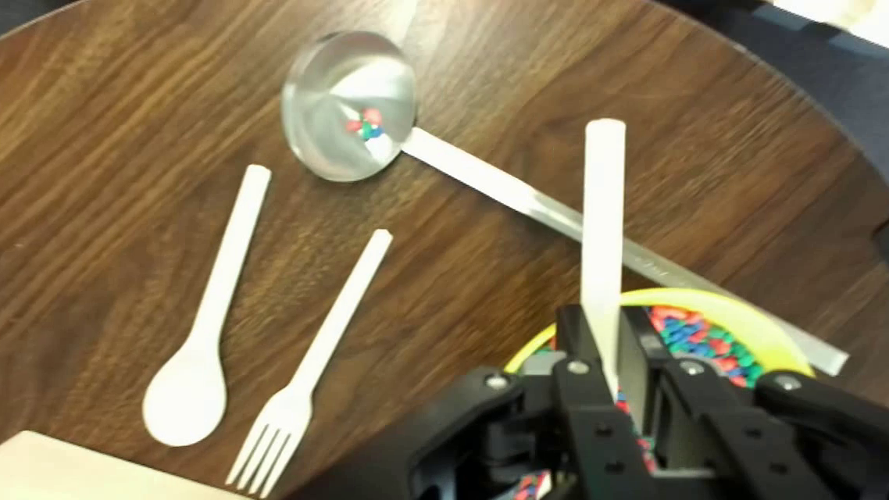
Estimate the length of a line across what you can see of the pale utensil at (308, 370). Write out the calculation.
Physical size ≈ 15.5 cm
Endpoints: (251, 482), (382, 230)
Size in pixels = sqrt((382 - 251)^2 + (482 - 230)^2) = 284 px
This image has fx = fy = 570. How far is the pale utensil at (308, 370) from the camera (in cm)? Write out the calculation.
Depth = focal length * physical size / size in pixels = 570 * 15.5 / 284 = 31.1 cm
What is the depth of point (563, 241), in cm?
30.7
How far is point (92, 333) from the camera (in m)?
0.288
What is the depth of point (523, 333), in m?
0.315
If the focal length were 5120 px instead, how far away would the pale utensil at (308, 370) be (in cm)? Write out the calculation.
Depth = focal length * physical size / size in pixels = 5120 * 15.5 / 284 = 279.4 cm
